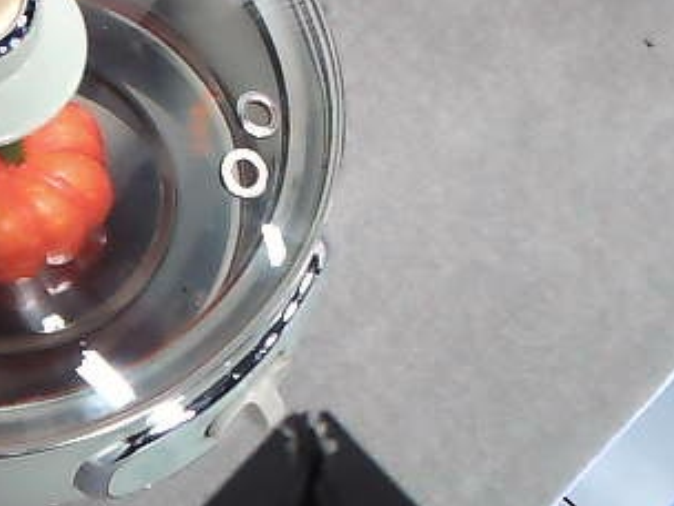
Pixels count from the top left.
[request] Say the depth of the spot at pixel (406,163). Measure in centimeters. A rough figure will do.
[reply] 50 cm
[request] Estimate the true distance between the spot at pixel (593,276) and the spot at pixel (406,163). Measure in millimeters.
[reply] 108 mm
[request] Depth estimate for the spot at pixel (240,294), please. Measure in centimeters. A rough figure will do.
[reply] 33 cm
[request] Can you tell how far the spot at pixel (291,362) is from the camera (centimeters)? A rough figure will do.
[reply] 46 cm
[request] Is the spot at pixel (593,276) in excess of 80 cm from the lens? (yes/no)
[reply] No
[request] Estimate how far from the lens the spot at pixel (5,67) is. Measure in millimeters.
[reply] 286 mm
